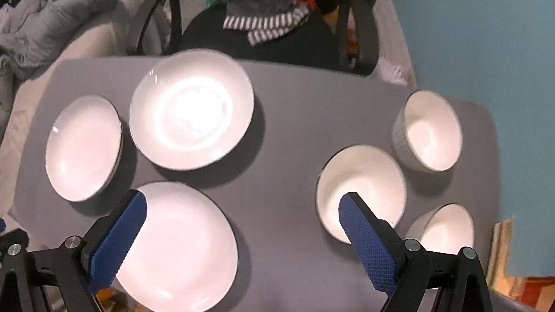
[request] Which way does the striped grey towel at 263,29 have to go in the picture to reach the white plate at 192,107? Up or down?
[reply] down
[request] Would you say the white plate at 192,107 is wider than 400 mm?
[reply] no
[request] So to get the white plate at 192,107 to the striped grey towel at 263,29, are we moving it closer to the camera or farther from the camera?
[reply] farther
